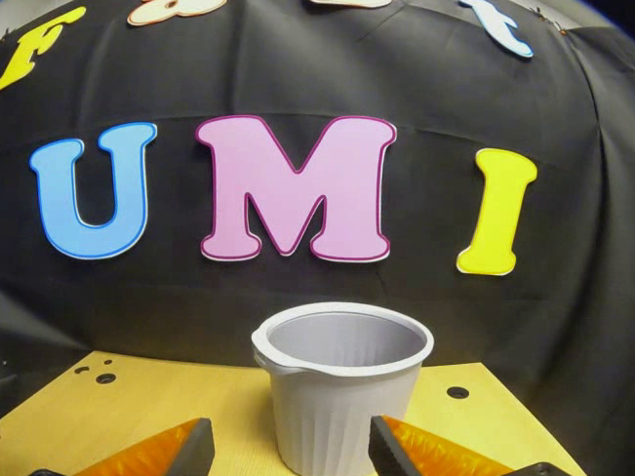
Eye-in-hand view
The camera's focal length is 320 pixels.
[request] how far is it the point at <509, 169> to the point at <497, 347>
Use m. Answer in JSON.
[reply] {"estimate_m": 0.444}
[request] camera to the point at <99, 262> distance pls
Use m. Answer in JSON.
[reply] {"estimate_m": 0.528}
[request] what depth is the point at <37, 295> at
Use m. Answer in JSON.
[reply] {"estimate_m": 0.515}
